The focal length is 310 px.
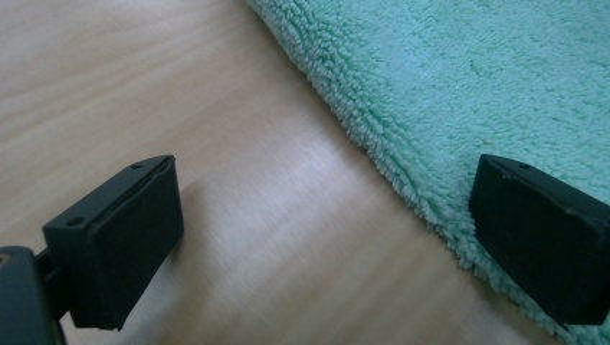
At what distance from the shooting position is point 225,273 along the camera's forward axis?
0.303ft

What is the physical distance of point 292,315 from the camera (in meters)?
0.09

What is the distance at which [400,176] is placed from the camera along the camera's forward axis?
90mm

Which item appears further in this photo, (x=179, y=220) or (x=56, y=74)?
(x=56, y=74)

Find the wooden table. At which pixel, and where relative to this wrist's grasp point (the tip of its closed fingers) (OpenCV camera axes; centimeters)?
(146, 86), offset (-6.4, -2.7, 0.8)

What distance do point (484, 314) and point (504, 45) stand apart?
0.09m

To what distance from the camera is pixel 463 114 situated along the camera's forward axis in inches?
3.81

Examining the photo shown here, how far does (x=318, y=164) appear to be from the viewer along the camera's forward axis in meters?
0.11

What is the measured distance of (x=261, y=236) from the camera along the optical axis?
97 millimetres

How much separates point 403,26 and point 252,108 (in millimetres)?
60

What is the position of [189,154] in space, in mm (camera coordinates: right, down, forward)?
(-39, -6, 106)

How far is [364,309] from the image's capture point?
0.09 m

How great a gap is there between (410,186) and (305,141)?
3.9 centimetres

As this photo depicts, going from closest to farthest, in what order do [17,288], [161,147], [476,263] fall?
[17,288]
[476,263]
[161,147]

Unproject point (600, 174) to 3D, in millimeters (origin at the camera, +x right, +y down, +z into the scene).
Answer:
(87, 1, 92)

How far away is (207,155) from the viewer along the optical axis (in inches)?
4.17

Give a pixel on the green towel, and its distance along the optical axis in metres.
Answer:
[462,79], 0.102 metres

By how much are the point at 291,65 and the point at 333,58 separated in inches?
1.12

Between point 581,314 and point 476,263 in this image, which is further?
point 476,263
